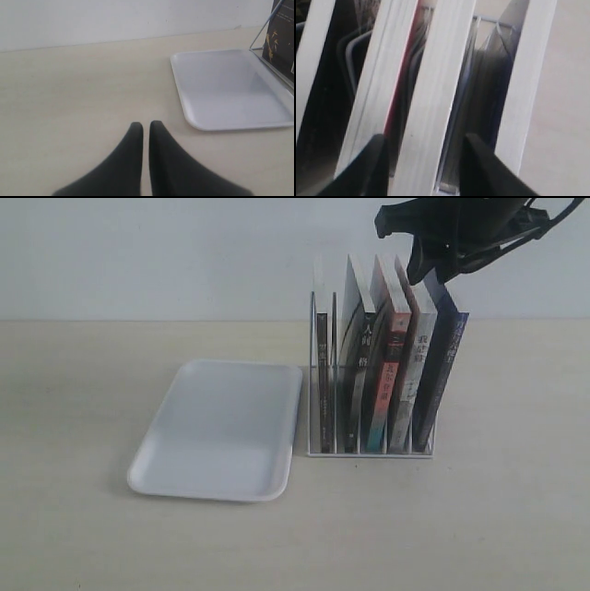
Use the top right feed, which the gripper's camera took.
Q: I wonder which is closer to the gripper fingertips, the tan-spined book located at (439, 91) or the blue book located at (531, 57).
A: The tan-spined book is nearer.
